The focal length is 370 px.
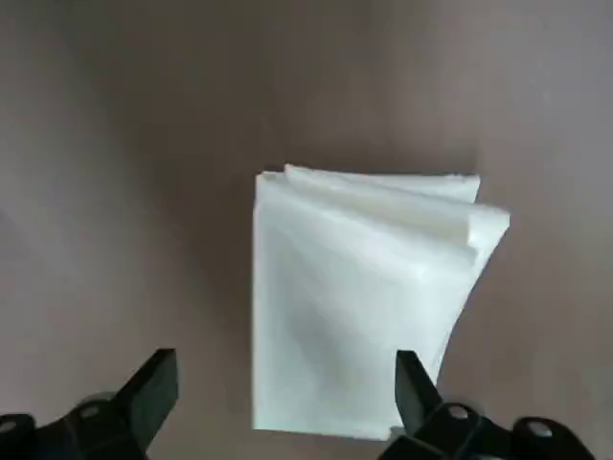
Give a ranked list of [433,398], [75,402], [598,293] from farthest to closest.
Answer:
[598,293], [75,402], [433,398]

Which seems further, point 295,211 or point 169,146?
point 295,211

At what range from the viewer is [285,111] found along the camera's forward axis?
0.883ft

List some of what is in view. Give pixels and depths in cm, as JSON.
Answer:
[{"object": "tablecloth", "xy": [369, 297], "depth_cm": 31.9}]

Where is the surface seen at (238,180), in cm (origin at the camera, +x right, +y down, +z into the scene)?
(-5.2, -4.1, 27.8)

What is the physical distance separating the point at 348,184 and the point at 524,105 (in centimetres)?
18.0

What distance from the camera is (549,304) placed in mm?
429

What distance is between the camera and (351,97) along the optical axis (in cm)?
28.0

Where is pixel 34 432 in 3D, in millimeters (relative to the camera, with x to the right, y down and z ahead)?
(-71, 51, 95)

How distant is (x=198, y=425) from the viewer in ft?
1.19

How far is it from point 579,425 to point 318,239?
21.47 inches

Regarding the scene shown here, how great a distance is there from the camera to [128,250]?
28.0 cm

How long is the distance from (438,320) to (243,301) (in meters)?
0.17

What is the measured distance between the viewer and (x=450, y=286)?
1.050ft

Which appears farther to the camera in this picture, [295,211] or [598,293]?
[598,293]

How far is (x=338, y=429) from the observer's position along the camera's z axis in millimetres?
366

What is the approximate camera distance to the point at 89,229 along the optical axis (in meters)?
0.27

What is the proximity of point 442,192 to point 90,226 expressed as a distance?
10.94 inches
